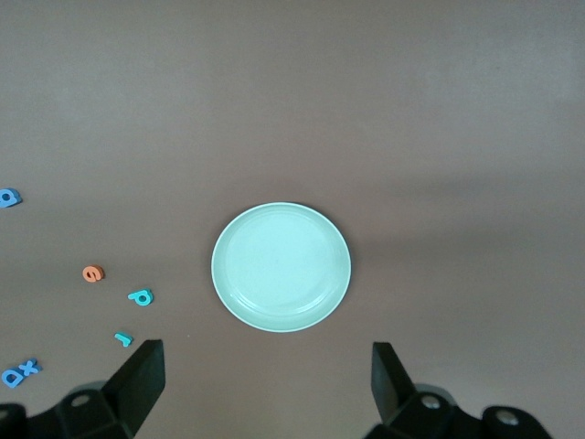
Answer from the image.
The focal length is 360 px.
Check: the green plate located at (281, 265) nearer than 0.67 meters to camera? yes
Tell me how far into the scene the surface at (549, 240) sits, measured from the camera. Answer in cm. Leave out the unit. 51.9
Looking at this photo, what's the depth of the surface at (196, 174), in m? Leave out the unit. 0.493
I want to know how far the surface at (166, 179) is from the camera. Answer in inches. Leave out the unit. 19.5
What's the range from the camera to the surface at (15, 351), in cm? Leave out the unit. 56.5
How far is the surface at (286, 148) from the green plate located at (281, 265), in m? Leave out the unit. 0.170
